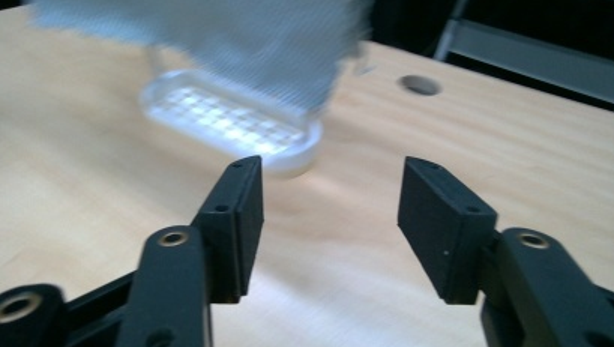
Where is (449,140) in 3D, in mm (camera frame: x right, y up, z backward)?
(138, 32, -316)

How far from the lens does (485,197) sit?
0.863ft

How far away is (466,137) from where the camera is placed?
322 millimetres

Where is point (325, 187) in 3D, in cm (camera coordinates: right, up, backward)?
(1.4, -1.1, -25.6)

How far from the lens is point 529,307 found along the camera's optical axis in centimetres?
5.5

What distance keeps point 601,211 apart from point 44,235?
1.347 ft

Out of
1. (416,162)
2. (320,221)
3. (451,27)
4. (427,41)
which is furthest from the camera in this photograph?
(427,41)

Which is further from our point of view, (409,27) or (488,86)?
(409,27)

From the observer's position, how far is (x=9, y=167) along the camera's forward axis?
24.6cm

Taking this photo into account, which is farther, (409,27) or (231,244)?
(409,27)

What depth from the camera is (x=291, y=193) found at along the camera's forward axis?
24.8cm

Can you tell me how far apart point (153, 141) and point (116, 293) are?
236mm

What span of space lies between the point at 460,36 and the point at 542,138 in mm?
1323

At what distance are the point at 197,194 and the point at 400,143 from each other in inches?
7.30

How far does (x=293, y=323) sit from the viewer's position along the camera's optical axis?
180mm

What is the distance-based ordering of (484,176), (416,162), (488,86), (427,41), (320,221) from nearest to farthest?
1. (416,162)
2. (320,221)
3. (484,176)
4. (488,86)
5. (427,41)

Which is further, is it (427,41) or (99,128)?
(427,41)

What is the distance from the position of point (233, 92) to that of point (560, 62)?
1.527 metres

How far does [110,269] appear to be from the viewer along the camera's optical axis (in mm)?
194

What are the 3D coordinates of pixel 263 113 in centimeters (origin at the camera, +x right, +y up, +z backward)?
(-3.9, 5.4, -29.5)

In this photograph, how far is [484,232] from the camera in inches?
2.88

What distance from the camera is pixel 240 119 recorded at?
0.948 ft

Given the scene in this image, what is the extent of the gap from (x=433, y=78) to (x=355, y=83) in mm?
106
